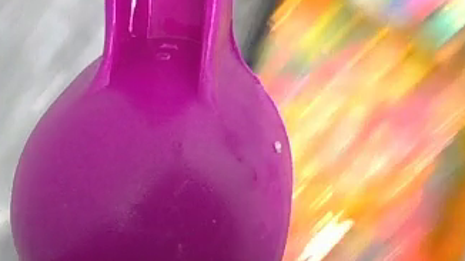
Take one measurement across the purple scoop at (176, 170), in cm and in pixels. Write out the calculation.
True span ≈ 5.3 cm
Endpoints: (17, 170), (290, 170)
Span in the image = 290 - 17 = 273 px
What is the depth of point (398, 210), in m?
0.358
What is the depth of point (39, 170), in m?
0.103
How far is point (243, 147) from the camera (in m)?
0.100
